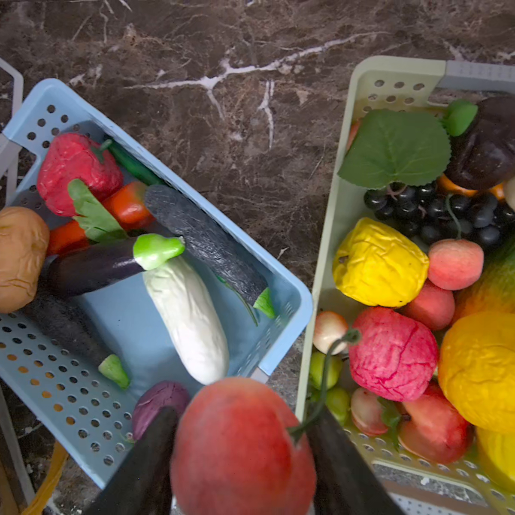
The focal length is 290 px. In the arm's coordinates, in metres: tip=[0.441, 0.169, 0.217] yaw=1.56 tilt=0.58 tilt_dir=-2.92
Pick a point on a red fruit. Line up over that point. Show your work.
Red fruit: pixel (240, 467)
Going straight down, the gripper lands at: (240, 419)
Offset right in the picture: about 0.004 m
Offset up in the picture: about 0.002 m
Picture right, in the arm's axes = (cos(yaw), sin(yaw)) = (cos(1.56), sin(1.56)) = (0.011, 1.000)
Picture up, in the arm's axes = (-sin(yaw), cos(yaw)) = (-1.000, 0.011)
Move = offset right * picture right + offset up * picture up = 0.004 * (0.011, 1.000) + 0.002 * (-1.000, 0.011) = (-0.002, 0.004) m
Target = tip + move = (0.441, 0.169) + (-0.002, 0.004) = (0.439, 0.173) m
Length of the move = sqrt((-0.002)^2 + 0.004^2) = 0.004 m
Lined up already (within 0.02 m)? 0.004 < 0.02, so yes
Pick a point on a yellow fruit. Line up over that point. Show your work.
Yellow fruit: pixel (508, 374)
Going straight down, the gripper lands at: (240, 419)
Offset right in the picture: about 0.147 m
Offset up in the picture: about -0.009 m (as if seen from straight overhead; perspective puts the point's pixel above the landing spot)
Picture right, in the arm's axes = (cos(yaw), sin(yaw)) = (cos(1.56), sin(1.56)) = (0.011, 1.000)
Picture up, in the arm's axes = (-sin(yaw), cos(yaw)) = (-1.000, 0.011)
Move = offset right * picture right + offset up * picture up = 0.147 * (0.011, 1.000) + (-0.009) * (-1.000, 0.011) = (0.011, 0.147) m
Target = tip + move = (0.441, 0.169) + (0.011, 0.147) = (0.452, 0.316) m
Length of the move = sqrt(0.011^2 + 0.147^2) = 0.147 m
Lined up already (within 0.02 m)? 0.147 >= 0.02, so no
